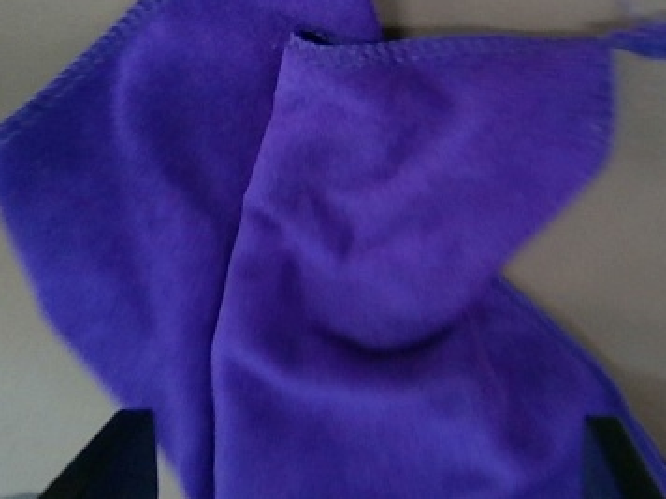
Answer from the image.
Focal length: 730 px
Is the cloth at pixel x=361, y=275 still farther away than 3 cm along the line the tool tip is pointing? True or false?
True.

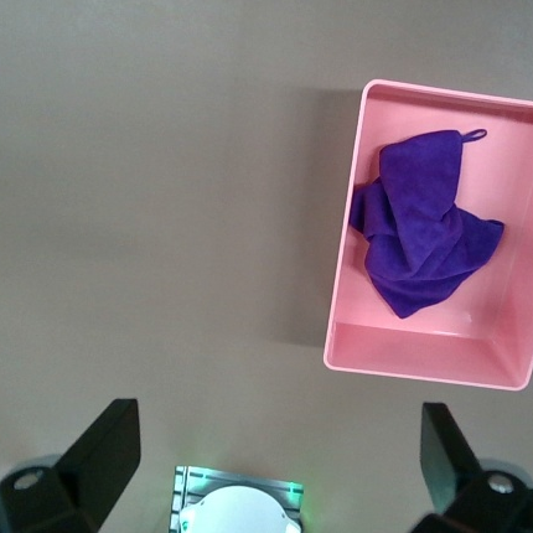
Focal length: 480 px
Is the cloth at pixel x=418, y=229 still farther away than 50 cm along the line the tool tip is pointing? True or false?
False.

